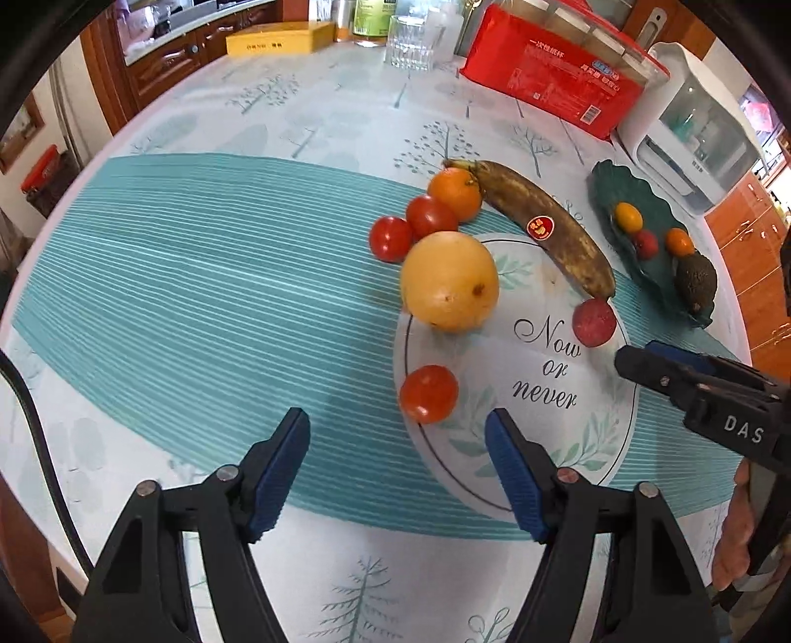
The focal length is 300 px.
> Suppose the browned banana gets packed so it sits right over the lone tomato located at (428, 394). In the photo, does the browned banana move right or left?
Left
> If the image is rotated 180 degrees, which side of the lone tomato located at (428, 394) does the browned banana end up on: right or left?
Left
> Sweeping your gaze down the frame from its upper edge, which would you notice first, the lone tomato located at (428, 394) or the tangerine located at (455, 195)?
The tangerine
